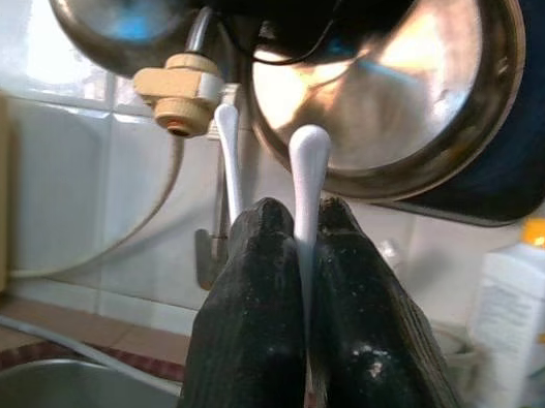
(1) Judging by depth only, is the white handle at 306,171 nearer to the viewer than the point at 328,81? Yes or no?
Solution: yes
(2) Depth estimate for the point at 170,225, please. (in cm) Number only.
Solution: 53.0
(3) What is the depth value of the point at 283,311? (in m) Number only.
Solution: 0.062
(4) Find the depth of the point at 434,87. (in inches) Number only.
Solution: 14.5
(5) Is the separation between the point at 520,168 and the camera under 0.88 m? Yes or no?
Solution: yes
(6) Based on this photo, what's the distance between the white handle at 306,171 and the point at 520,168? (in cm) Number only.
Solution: 41.1
